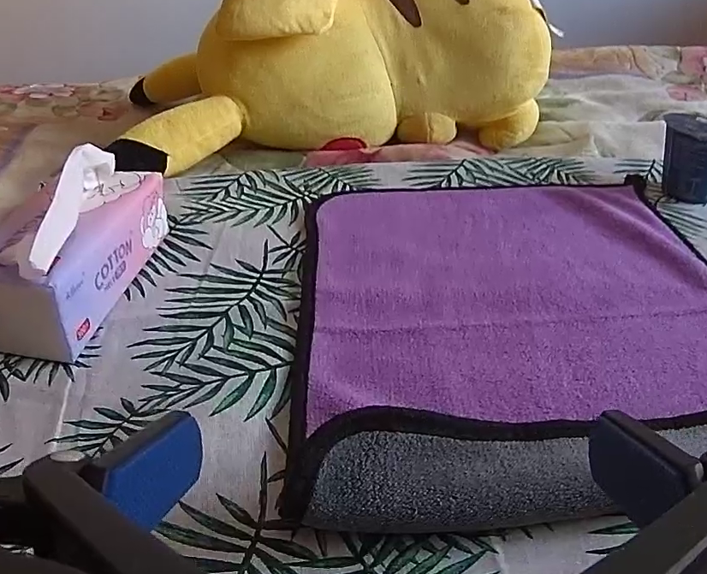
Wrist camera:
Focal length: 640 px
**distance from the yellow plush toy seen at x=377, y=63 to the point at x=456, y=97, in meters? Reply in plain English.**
0.089m

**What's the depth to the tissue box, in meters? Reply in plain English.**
Roughly 0.326m from the viewpoint.

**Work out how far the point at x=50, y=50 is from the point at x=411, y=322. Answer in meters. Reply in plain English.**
Approximately 1.579m.

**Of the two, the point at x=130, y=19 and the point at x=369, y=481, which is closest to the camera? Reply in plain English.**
the point at x=369, y=481

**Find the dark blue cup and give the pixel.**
x=692, y=156

